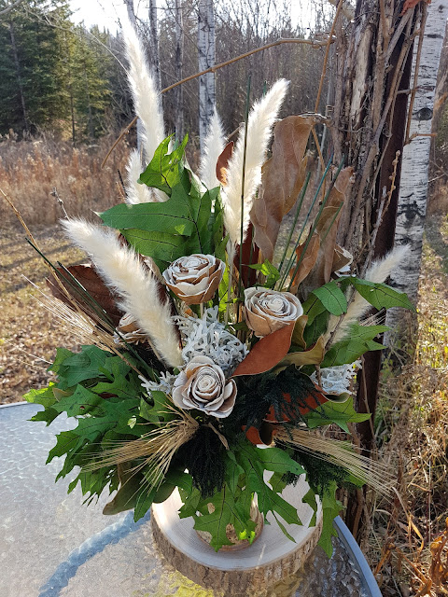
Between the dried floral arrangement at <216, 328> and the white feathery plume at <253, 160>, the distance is 0.189 m.
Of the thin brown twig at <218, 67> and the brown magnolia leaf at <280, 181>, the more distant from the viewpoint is the thin brown twig.
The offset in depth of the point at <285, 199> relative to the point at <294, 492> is -0.231 m.
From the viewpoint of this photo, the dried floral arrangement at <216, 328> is 0.700 m away.
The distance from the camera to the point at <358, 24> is 0.968 m.
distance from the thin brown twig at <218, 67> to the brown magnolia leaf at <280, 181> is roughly 0.303 m
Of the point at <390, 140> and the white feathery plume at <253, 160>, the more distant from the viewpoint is the point at <390, 140>.
